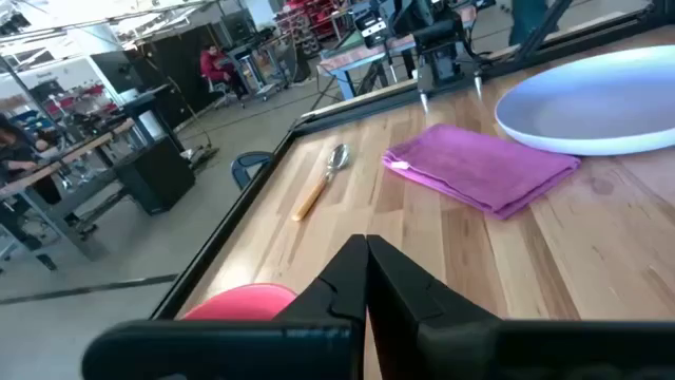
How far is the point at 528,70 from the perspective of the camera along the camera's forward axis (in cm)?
63.9

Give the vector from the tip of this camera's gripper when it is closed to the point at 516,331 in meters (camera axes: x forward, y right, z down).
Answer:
(-0.075, 0.008, -0.005)

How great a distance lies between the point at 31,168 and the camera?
269.1 centimetres

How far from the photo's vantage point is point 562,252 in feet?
0.93

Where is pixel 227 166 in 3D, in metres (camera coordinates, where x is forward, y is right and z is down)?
(3.815, -1.262, -0.300)

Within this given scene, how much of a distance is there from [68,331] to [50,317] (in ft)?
1.34

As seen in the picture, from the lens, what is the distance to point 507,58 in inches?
26.30

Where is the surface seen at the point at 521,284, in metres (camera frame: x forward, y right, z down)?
(0.274, 0.147, 0.074)

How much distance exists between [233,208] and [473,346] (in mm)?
576

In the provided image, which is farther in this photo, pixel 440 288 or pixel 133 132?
pixel 133 132

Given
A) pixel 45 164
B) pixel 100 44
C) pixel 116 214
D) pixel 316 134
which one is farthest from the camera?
pixel 100 44

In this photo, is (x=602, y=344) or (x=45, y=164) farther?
(x=45, y=164)

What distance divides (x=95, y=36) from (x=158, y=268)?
11.040ft

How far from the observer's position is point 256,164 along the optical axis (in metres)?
0.70

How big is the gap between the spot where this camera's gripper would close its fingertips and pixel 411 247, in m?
0.26

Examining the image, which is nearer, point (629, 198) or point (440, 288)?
point (440, 288)

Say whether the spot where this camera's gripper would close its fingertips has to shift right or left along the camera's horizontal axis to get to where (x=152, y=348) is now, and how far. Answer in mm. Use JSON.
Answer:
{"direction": "left", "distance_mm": 29}

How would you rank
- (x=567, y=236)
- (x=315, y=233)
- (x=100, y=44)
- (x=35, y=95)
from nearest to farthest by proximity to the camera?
(x=567, y=236) < (x=315, y=233) < (x=35, y=95) < (x=100, y=44)

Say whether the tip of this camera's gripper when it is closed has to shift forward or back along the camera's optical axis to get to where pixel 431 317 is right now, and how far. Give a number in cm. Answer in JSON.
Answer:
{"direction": "back", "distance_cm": 5.1}

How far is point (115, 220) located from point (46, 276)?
784 mm

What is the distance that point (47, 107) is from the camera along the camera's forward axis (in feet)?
10.61

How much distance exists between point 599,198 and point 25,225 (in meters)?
4.00

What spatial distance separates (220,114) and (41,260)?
2.95 meters

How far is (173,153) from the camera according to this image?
352.2cm

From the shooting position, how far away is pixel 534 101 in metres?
0.50

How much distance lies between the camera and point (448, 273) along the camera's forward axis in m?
0.31

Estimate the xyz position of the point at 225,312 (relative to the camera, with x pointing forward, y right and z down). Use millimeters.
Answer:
(286, -97, 101)
